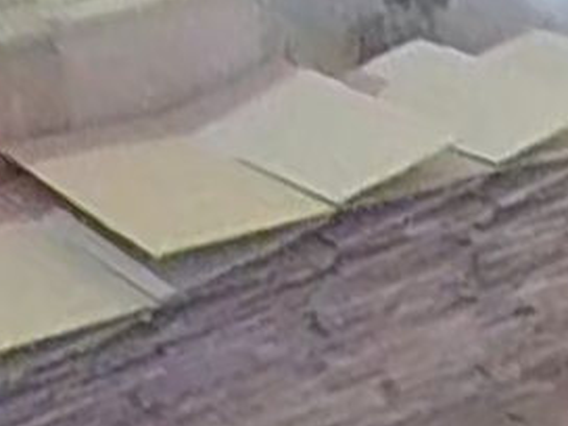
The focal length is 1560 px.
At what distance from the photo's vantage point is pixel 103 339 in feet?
1.83

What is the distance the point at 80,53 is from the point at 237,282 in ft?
0.50

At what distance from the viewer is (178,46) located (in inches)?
27.76

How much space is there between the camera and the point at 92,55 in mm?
687

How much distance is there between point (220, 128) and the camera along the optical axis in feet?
2.34

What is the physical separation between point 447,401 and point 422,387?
0.076 ft

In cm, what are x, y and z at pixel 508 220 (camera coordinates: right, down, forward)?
(9.5, 0.3, 66.6)

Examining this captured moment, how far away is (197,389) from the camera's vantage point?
1.942 ft

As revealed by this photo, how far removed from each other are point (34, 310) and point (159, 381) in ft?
0.24

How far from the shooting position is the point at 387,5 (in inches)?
50.06

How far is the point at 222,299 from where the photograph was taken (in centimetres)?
58.2

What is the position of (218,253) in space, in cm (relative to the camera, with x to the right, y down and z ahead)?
(-2.4, 1.5, 57.5)

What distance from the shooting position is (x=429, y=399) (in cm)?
67.6

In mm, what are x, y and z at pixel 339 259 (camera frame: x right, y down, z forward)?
(22, 19, 617)

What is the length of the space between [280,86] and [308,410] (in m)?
0.16

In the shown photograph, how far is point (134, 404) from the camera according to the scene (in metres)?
0.57

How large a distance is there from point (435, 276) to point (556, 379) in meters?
0.11

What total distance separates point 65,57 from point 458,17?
59.6 cm
